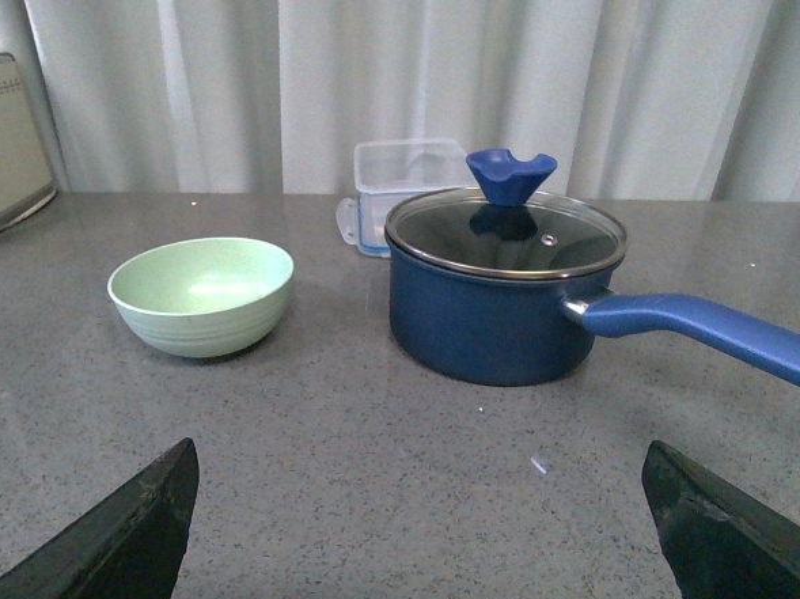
How far is the blue handle at (508, 179) from my fingertips? Round it. Don't use digits.
=> eleven inches
